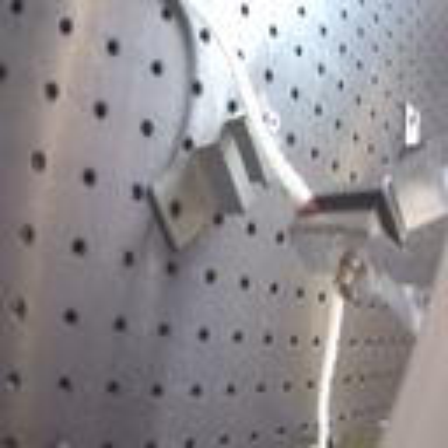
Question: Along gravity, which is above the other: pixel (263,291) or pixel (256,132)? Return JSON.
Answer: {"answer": "pixel (256,132)"}

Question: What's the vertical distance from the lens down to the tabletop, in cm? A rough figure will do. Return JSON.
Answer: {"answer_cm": 17}

